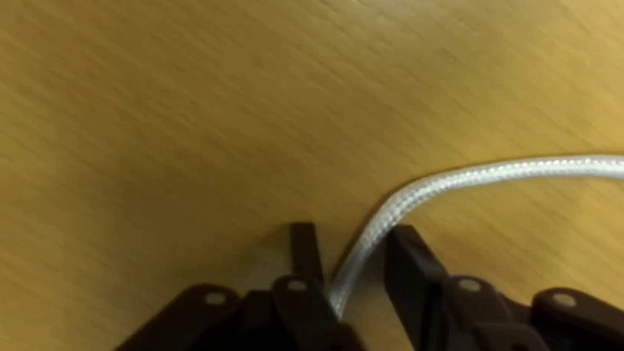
**Question:** Guess how far the spot at <490, 90> is from the lens. No need to be exact.
**Answer:** 169mm

**Question:** The spot at <210, 21> — depth? No need to be exact.
**Answer:** 154mm

**Question:** What's the depth of the spot at <8, 288> in this frame? No need to be exact.
**Answer:** 166mm

**Question:** From this vantage point, how far off is the spot at <196, 76>? No need to be exact.
**Answer:** 157mm

**Question:** I want to know how far the spot at <345, 154> is from the camera. No need to be exact.
**Answer:** 168mm

